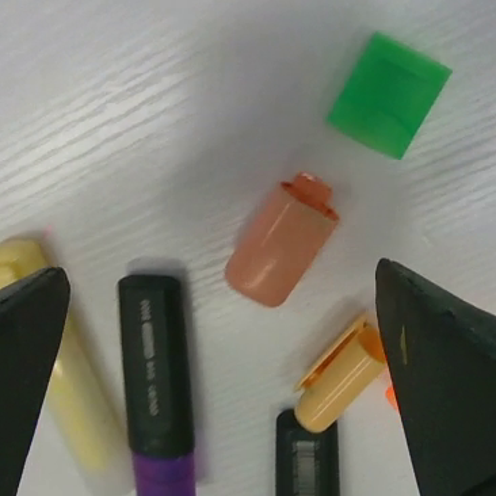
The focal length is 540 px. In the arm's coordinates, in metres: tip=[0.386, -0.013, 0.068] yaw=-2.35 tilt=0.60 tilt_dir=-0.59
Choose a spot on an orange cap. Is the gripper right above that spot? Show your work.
Orange cap: at (297, 220)
Spot straight below the gripper: (238, 228)
Error right in the picture ≈ 0.021 m
Error up in the picture ≈ 0.009 m
Picture right, in the arm's axes = (cos(yaw), sin(yaw)) = (cos(-2.35), sin(-2.35)) = (-0.703, -0.711)
Picture up, in the arm's axes = (-sin(yaw), cos(yaw)) = (0.711, -0.703)
Move = error right × picture right + error up × picture up = 0.021 × (-0.703, -0.711) + 0.009 × (0.711, -0.703) = (-0.008, -0.021) m
New position = tip + move = (0.386, -0.013) + (-0.008, -0.021) = (0.378, -0.034) m
Distance to move = √((-0.008)² + (-0.021)²) = 0.022 m
Lined up (within 0.02 m)? 0.022 ≥ 0.02, so no
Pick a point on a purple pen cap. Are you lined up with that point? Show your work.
Purple pen cap: at (164, 480)
Spot straight below the gripper: (238, 228)
Error right in the picture ≈ -0.030 m
Error up in the picture ≈ -0.104 m
Picture right, in the arm's axes = (cos(yaw), sin(yaw)) = (cos(-2.35), sin(-2.35)) = (-0.703, -0.711)
Picture up, in the arm's axes = (-sin(yaw), cos(yaw)) = (0.711, -0.703)
Move = error right × picture right + error up × picture up = -0.030 × (-0.703, -0.711) + (-0.104) × (0.711, -0.703) = (-0.053, 0.094) m
New position = tip + move = (0.386, -0.013) + (-0.053, 0.094) = (0.333, 0.081) m
Distance to move = √((-0.053)² + 0.094²) = 0.108 m
Lined up (within 0.02 m)? 0.108 ≥ 0.02, so no
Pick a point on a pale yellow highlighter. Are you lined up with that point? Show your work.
Pale yellow highlighter: at (92, 432)
Spot straight below the gripper: (238, 228)
Error right in the picture ≈ -0.059 m
Error up in the picture ≈ -0.087 m
Picture right, in the arm's axes = (cos(yaw), sin(yaw)) = (cos(-2.35), sin(-2.35)) = (-0.703, -0.711)
Picture up, in the arm's axes = (-sin(yaw), cos(yaw)) = (0.711, -0.703)
Move = error right × picture right + error up × picture up = -0.059 × (-0.703, -0.711) + (-0.087) × (0.711, -0.703) = (-0.020, 0.103) m
New position = tip + move = (0.386, -0.013) + (-0.020, 0.103) = (0.366, 0.090) m
Distance to move = √((-0.020)² + 0.103²) = 0.105 m
Lined up (within 0.02 m)? 0.105 ≥ 0.02, so no
